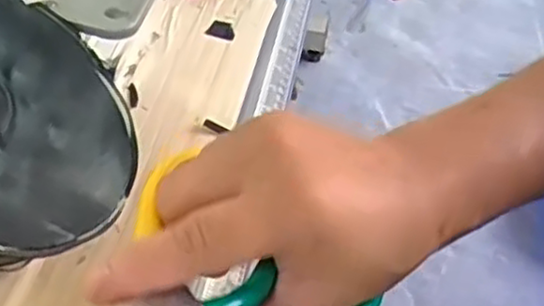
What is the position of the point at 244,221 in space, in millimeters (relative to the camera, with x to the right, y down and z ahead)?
(-9, 22, 240)

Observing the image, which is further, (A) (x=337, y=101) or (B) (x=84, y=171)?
(A) (x=337, y=101)

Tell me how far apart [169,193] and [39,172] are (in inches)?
5.75

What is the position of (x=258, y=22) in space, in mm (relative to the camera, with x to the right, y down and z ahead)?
(-11, -108, 592)

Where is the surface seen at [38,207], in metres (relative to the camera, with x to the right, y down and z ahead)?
(-0.120, 0.028, 0.377)

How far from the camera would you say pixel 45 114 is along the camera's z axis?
0.404m

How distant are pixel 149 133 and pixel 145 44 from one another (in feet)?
0.321

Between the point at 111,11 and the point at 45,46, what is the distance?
4.9 centimetres

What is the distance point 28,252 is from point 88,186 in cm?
4.4

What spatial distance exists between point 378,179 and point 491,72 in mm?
1788

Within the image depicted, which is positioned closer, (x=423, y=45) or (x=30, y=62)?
(x=30, y=62)

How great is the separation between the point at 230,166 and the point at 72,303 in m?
0.188

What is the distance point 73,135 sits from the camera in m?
0.396

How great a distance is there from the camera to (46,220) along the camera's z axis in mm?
374

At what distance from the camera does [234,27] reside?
0.586 m

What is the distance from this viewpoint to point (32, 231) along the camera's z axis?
368 millimetres

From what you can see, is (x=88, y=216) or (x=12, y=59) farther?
(x=12, y=59)

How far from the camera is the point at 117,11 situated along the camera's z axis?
0.445 metres

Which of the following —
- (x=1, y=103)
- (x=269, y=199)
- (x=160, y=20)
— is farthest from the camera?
(x=160, y=20)

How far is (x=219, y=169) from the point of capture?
0.871 ft

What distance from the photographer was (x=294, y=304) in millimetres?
268

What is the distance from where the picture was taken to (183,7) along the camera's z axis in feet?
1.992

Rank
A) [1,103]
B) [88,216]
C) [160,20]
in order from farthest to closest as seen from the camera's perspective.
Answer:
[160,20] > [1,103] > [88,216]
